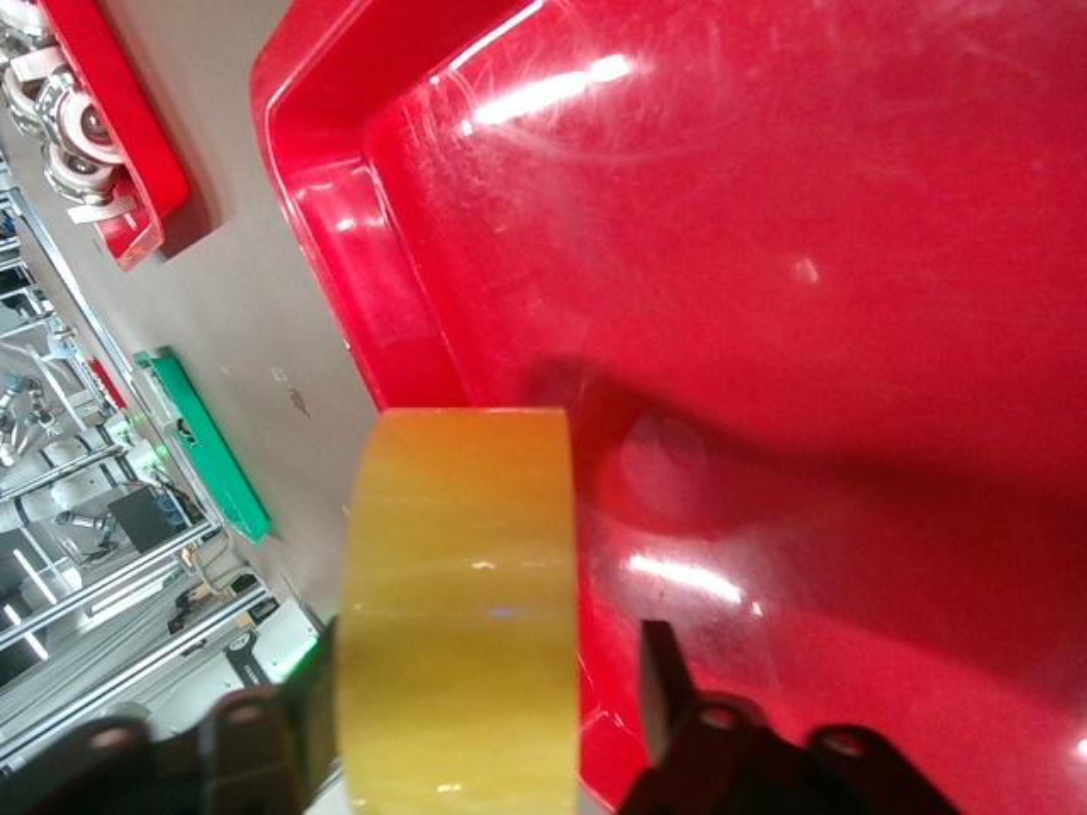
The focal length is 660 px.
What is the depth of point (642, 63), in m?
0.132
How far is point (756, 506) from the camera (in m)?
0.171
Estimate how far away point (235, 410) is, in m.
0.735
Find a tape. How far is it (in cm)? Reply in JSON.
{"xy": [459, 612], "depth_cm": 12.7}
